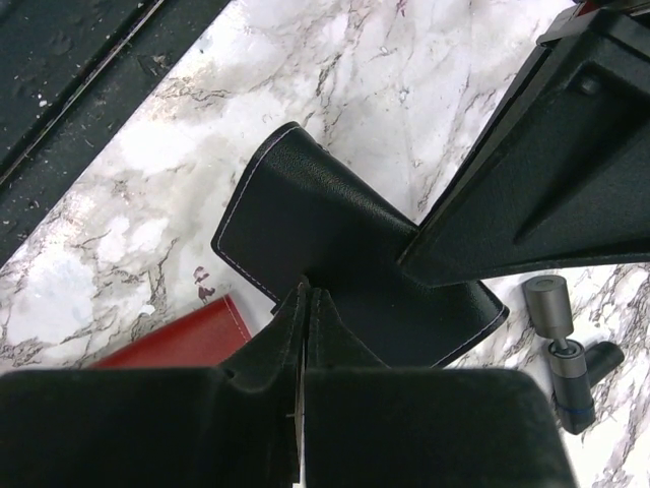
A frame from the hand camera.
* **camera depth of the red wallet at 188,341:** 22 centimetres
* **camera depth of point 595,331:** 33 centimetres
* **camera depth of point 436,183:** 27 centimetres
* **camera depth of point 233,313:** 23 centimetres
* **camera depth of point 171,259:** 23 centimetres
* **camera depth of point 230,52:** 23 centimetres
